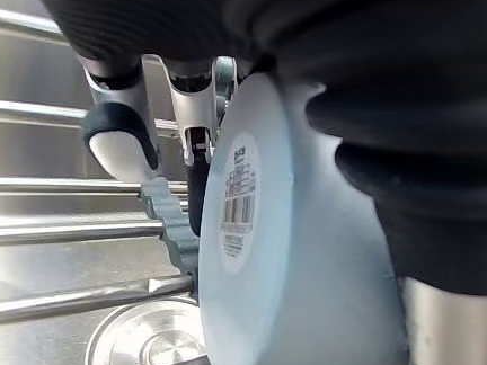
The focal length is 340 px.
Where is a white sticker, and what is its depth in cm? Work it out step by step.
Position in the image: (238, 214)
Opposite edges: (234, 273), (246, 132)
Size in the image = sqrt((246 - 234)^2 + (273 - 132)^2) = 142 px
Physical size: about 3.7 cm
Depth = focal length * physical size / size in the image = 340 * 3.7 / 142 = 8.9 cm
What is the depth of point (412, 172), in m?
0.05
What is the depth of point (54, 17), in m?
0.07
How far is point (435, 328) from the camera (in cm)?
6.8
